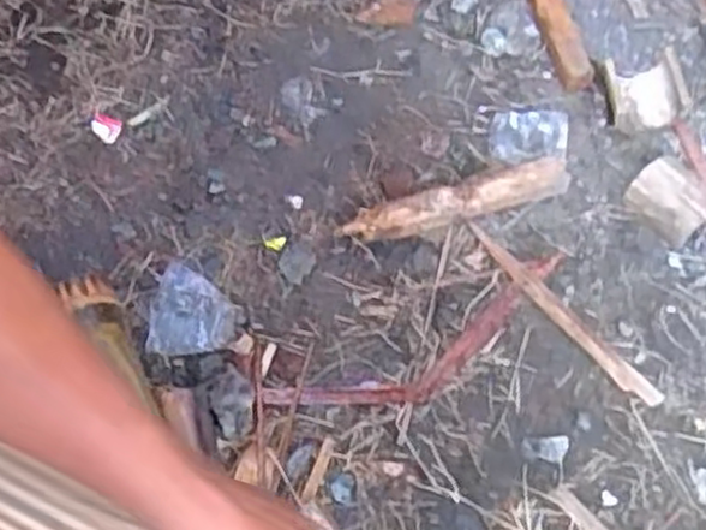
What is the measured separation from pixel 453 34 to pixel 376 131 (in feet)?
0.69

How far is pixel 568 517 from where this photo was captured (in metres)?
1.01

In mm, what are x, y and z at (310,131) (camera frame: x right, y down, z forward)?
(-60, -185, 1243)

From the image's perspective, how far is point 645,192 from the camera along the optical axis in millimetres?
1196

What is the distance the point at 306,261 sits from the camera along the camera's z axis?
1164 millimetres

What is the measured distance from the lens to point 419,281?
3.791 ft

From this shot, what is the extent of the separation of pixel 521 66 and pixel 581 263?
321 mm

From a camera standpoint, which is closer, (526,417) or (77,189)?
(526,417)

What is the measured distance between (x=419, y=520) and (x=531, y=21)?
743mm

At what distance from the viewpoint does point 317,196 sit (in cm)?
120.8

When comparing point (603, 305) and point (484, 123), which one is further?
point (484, 123)

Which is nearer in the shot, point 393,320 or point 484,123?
point 393,320

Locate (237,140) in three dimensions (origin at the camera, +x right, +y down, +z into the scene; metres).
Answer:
(-0.160, -0.173, 1.229)

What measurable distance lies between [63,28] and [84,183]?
255 mm

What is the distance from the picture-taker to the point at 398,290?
1.15 metres

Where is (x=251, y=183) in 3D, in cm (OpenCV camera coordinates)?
(-13.8, -11.1, 121.0)

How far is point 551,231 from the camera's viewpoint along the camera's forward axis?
3.954ft

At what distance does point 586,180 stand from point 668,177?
10.6cm

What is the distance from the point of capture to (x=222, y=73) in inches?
50.28

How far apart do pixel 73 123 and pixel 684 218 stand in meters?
0.83

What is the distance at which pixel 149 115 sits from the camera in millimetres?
1238
